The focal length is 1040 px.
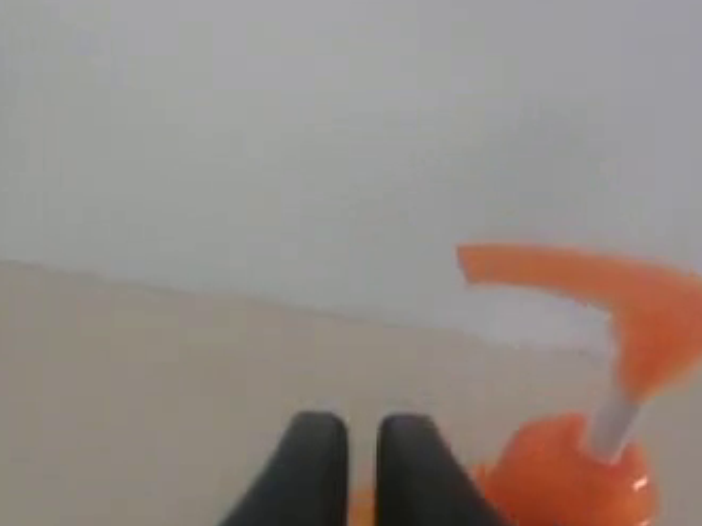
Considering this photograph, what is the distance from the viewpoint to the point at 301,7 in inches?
23.24

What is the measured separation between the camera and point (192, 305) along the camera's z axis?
0.68 meters

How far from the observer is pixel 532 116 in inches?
25.29

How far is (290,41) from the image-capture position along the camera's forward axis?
60.1 cm

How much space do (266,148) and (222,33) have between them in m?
0.08

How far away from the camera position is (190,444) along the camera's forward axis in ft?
1.87

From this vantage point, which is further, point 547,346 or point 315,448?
point 547,346

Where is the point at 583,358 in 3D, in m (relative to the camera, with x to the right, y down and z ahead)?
(0.168, 0.069, 0.753)

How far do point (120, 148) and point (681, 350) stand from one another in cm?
47.7

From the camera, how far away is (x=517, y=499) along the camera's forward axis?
0.23 m

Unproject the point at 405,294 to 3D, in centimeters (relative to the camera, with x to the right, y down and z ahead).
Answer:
(3.7, 2.2, 71.1)

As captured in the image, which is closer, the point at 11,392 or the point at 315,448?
the point at 315,448

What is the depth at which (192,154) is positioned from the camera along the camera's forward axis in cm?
63.5

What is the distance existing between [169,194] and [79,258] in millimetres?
74

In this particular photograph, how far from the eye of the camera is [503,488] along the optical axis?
0.23 meters

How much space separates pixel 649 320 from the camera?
0.677 feet

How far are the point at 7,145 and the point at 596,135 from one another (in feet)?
1.17

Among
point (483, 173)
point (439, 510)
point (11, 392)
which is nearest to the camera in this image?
point (439, 510)

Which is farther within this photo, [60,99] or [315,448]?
[60,99]

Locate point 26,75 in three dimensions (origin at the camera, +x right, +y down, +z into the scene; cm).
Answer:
(-18.3, -10.6, 59.8)

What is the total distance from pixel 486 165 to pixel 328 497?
57.8 centimetres

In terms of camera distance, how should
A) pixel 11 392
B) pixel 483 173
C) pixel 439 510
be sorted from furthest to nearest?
pixel 483 173, pixel 11 392, pixel 439 510

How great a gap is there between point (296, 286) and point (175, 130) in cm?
13.8
